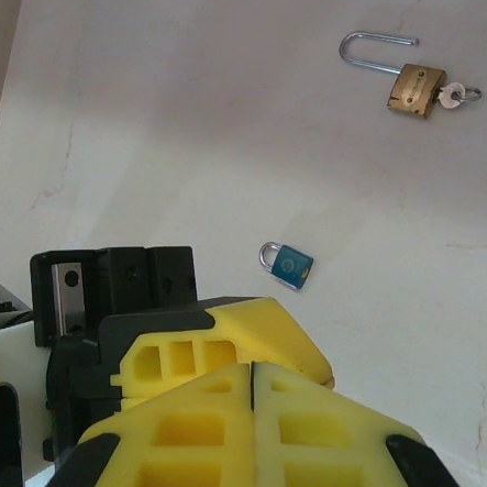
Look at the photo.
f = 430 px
Q1. Answer up or down. In the frame, which way is the brass padlock @ (417, 91) from the small blue padlock @ (291, 265)?
A1. up

Q2. Looking at the picture, would you say the small blue padlock @ (291, 265) is left or right of the brass padlock @ (417, 91)?
A2. left

Q3. Is the small blue padlock @ (291, 265) narrow enough to fit between fingers with a 10 millimetres opening?
A3. no

